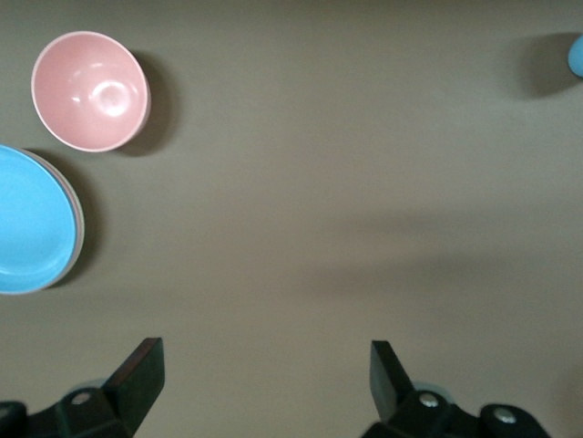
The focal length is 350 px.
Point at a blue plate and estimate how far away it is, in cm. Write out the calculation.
Position in the image: (28, 224)
Edges: (42, 158), (42, 288)
Span in pixels = 288 - 158 = 130 px
Real span ≈ 17.6 cm
Distance = focal length * real span / span in pixels = 350 * 17.6 / 130 = 47.4 cm
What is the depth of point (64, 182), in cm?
45.8
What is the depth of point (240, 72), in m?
0.459
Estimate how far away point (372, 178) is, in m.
0.480
